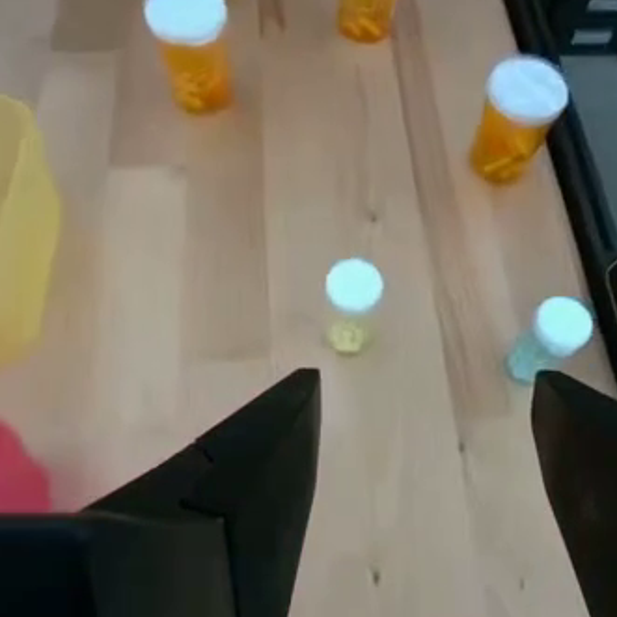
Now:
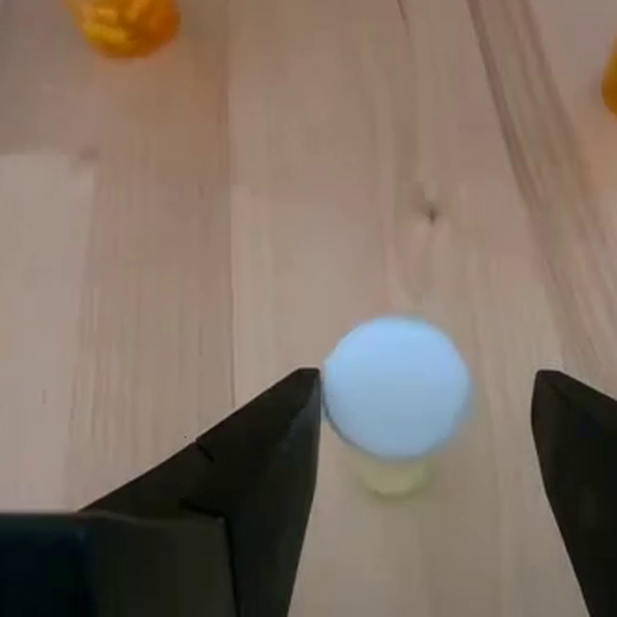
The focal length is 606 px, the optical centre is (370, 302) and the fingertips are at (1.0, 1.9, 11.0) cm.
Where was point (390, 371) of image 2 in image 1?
[352, 280]
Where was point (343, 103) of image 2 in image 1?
[327, 153]
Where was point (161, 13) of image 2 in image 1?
[221, 92]
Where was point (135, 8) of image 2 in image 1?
[207, 88]
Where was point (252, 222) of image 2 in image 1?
[277, 218]
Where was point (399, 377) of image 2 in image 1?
[356, 282]
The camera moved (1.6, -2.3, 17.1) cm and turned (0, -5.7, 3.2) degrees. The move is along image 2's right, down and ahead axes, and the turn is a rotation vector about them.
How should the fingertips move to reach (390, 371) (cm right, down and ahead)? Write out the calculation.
In image 1: (352, 280)
Lens distortion: small
Without the rotation = (352, 280) rotated by (0, 5.7, -3.2) degrees = (411, 279)
Shift in y = 279 - 371 = -92 px
Pixels from centre = 279 - 302 = -23 px
Depth = (focal length * move down - pixels from centre * move ahead) / shift = (606 * (-2.3) - (-23) * 17.1) / (-92) = (-1393.8 - (-393.3)) / (-92) = -1000.5 / (-92) = 10.9 cm
Right of the camera = (x - centre x) * depth / focal length = (390 - 370) * 10.9 / 606 = 0.4 cm
Down from the camera = (y - centre y) * depth / focal length = (371 - 302) * 10.9 / 606 = 1.2 cm
Offset = (right, down, depth) - fingertips = (0.4, 1.2, 10.9) - (1.0, 1.9, 11.0) = (-0.6, -0.7, -0.1) cm
Would the fingertips close on that exact spot? yes
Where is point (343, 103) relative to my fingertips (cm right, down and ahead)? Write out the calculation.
In image 1: (327, 153)
Lens distortion: small
Without the rotation = (327, 153) rotated by (0, 5.7, -3.2) degrees = (379, 154)
Shift in y = 154 - 103 = 51 px
Pixels from centre = 154 - 302 = -148 px
Depth = (focal length * move down - pixels from centre * move ahead) / shift = (606 * (-2.3) - (-148) * 17.1) / 51 = (-1393.8 - (-2530.8)) / 51 = 1137 / 51 = 22.3 cm
Right of the camera = (x - centre x) * depth / focal length = (343 - 370) * 22.3 / 606 = -1.0 cm
Down from the camera = (y - centre y) * depth / focal length = (103 - 302) * 22.3 / 606 = -7.3 cm
Offset = (right, down, depth) - fingertips = (-1.0, -7.3, 22.3) - (1.0, 1.9, 11.0) = (-2.0, -9.2, 11.3) cm
Would the fingertips close on that exact spot? no
